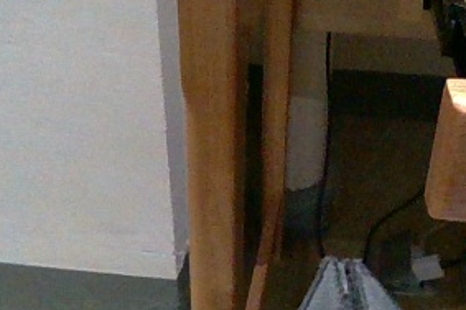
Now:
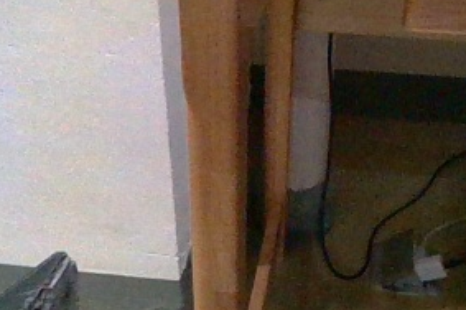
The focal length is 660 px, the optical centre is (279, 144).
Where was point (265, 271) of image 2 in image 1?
[263, 269]
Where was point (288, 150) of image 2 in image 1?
[286, 150]
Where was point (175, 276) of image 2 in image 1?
[172, 275]
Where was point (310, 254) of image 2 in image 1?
[307, 253]
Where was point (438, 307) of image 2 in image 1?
[436, 307]
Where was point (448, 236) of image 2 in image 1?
[446, 235]
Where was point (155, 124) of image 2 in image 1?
[153, 123]
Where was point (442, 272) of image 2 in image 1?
[439, 272]
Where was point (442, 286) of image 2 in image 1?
[439, 285]
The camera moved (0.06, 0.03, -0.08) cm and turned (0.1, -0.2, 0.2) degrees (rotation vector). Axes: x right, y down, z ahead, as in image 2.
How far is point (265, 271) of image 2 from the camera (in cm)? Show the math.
In image 1: (263, 269)
Lens distortion: small
With the camera's turn undone = (263, 269) rotated by (-0.1, 0.2, -0.2) degrees = (266, 270)
Parallax in x = 266 − 265 = 1 px, too small to triangulate
Depth ≈ 87.3 cm
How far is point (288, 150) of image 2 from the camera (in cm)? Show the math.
In image 1: (286, 150)
Lens distortion: small
With the camera's turn undone = (286, 150) rotated by (-0.1, 0.2, -0.2) degrees = (288, 151)
Parallax in y = 151 − 150 = 1 px, too small to triangulate
Depth ≈ 103.6 cm
